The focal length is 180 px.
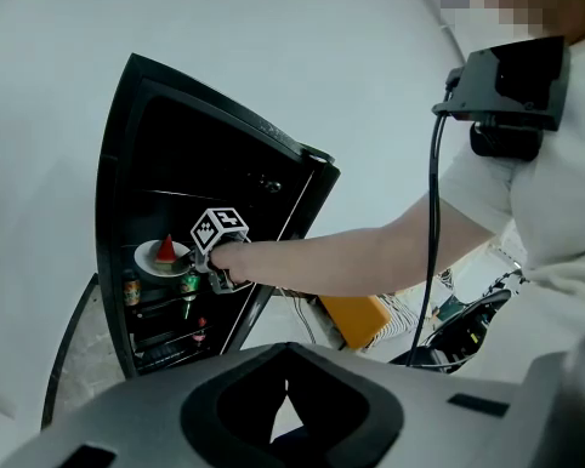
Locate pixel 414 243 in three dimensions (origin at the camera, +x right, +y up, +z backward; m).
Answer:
(0.143, -0.008, -0.194)

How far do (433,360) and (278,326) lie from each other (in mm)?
1039

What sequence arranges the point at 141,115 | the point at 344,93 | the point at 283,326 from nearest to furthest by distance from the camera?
the point at 141,115 → the point at 344,93 → the point at 283,326

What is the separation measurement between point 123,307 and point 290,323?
132.4cm

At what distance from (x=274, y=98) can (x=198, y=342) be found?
42.76 inches

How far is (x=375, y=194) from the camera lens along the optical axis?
4.456ft

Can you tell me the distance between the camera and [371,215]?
1.473 m

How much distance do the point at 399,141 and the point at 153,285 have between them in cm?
162.1

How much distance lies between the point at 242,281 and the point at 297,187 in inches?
9.54

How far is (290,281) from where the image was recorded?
0.277 m

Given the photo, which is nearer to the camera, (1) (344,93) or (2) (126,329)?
(2) (126,329)

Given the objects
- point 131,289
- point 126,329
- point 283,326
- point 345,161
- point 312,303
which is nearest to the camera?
point 126,329

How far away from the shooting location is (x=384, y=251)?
0.211 m

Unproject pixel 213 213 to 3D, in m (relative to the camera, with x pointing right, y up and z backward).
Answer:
(-0.145, 0.039, -0.321)

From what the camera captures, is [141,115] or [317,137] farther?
[317,137]

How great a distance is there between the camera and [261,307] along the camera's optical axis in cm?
52.7

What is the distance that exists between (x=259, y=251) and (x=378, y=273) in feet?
0.603

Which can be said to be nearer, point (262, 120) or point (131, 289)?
point (262, 120)

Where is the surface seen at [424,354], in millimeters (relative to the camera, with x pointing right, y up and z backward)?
(681, -597, -697)

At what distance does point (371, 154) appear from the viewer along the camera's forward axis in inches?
44.52

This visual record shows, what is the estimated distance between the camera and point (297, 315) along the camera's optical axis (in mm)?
1490

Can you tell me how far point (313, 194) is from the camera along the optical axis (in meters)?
0.414

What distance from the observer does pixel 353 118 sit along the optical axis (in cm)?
92.9
